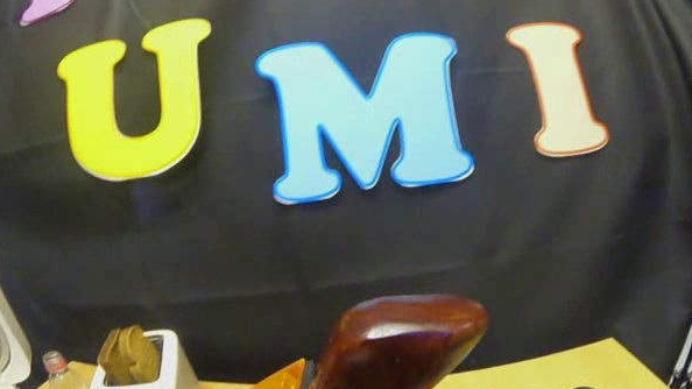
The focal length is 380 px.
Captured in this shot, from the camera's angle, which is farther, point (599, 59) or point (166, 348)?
point (599, 59)

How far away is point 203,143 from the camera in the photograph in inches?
23.48

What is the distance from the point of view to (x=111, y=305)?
59.7cm

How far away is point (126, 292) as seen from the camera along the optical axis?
1.962 ft

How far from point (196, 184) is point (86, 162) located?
0.230 metres

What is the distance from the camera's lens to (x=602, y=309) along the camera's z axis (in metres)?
0.642

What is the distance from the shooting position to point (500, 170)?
2.068 feet

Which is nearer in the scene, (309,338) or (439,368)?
(439,368)

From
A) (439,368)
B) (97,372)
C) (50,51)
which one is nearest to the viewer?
(439,368)

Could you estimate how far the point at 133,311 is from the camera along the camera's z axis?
1.971ft

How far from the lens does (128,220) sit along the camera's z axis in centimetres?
59.2

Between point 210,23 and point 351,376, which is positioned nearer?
point 351,376

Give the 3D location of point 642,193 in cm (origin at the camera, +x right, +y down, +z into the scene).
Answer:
(64.4, -0.7, 63.0)

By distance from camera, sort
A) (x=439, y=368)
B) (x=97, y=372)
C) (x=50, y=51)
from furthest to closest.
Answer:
(x=50, y=51)
(x=97, y=372)
(x=439, y=368)

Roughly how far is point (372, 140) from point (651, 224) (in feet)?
2.142

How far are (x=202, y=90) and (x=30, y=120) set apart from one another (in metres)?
0.404

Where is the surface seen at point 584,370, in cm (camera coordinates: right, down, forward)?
(40.9, 33.3, 47.7)

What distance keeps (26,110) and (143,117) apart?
318 millimetres

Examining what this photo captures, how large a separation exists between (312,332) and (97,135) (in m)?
0.565

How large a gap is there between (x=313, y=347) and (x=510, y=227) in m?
0.432

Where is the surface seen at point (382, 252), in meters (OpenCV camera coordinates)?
(0.062, 0.110, 0.629)

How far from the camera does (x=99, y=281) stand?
0.593m

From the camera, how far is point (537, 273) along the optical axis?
0.636m
